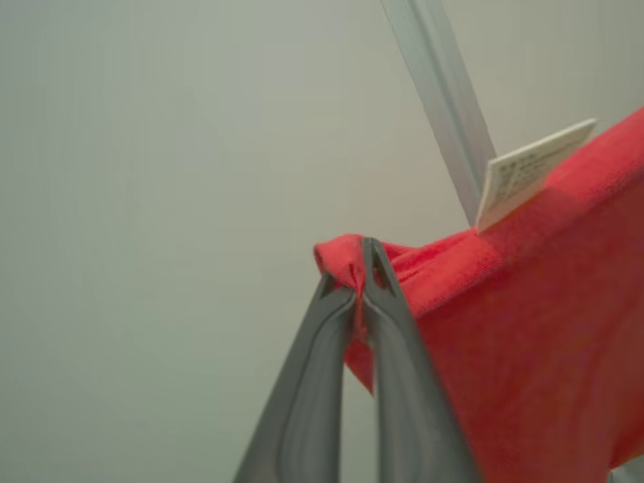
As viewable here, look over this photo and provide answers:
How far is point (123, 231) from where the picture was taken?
0.400 m

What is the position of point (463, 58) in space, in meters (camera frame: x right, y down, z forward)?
(0.185, -0.241, 0.403)

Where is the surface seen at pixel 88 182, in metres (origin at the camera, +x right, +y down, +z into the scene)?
(-0.270, -0.069, 0.390)

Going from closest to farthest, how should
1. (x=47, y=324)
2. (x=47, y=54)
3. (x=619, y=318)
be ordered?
(x=619, y=318), (x=47, y=54), (x=47, y=324)

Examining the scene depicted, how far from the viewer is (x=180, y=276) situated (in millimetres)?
412

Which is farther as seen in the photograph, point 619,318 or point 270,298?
point 270,298

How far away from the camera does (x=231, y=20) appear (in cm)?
37.5

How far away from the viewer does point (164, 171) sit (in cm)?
39.4

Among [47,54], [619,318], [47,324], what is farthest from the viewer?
[47,324]

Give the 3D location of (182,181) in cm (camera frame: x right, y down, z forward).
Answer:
(-16.5, -7.2, 39.7)

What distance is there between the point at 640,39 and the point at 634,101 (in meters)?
0.085

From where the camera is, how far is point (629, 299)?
6.01 inches

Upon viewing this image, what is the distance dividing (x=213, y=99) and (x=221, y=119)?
0.080ft

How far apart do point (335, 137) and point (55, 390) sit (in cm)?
46.8

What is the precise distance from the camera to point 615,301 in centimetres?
15.1

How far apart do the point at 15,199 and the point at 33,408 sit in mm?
259

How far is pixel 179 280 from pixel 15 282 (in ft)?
0.613

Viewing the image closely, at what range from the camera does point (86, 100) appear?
37.8 centimetres

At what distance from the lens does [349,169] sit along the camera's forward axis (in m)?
0.408

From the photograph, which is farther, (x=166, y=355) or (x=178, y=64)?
(x=166, y=355)

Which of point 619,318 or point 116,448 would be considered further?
point 116,448

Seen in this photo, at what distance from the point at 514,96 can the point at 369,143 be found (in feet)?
0.695

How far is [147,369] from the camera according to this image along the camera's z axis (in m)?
0.424
